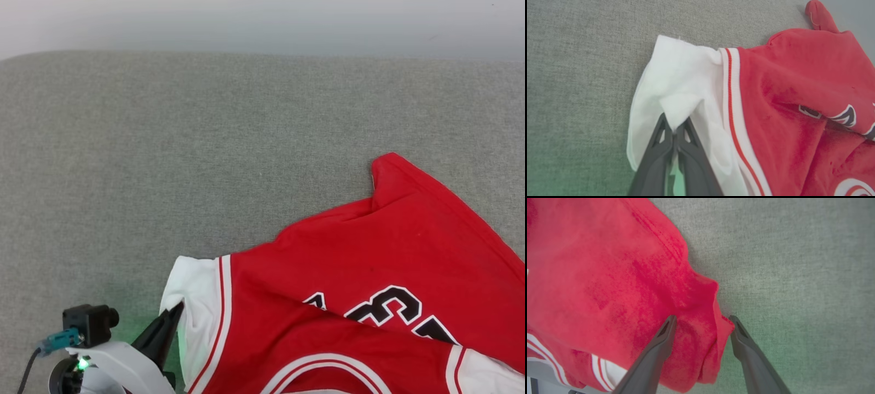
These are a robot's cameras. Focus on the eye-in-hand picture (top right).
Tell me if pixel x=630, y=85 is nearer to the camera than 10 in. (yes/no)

Yes.

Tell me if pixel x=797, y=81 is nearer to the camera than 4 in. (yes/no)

No.

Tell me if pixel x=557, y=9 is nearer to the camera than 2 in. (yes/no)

No.

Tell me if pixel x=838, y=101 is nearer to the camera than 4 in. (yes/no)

No.

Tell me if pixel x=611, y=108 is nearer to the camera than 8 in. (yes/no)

Yes.

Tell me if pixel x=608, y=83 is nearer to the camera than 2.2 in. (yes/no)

No.

